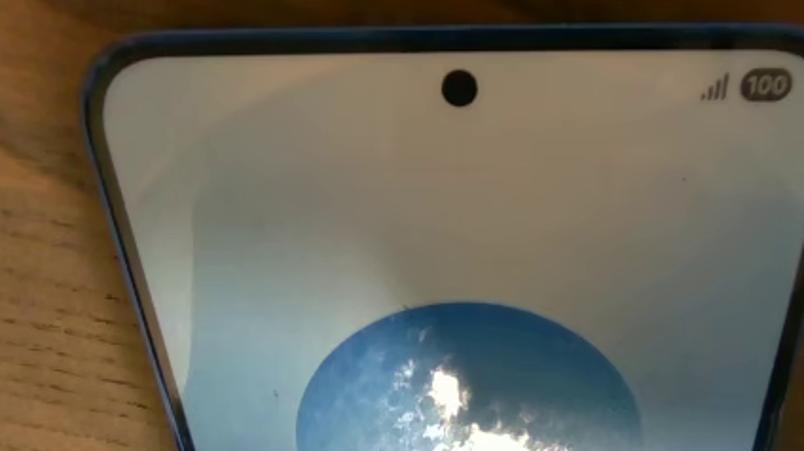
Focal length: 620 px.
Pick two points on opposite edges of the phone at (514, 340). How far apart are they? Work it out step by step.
Real span ≈ 7.7 cm
Edge pixels: (146, 340), (795, 340)
Span in the image = 795 − 146 = 649 px
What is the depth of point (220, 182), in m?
0.065
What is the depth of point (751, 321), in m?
0.070
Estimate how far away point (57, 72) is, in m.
0.065
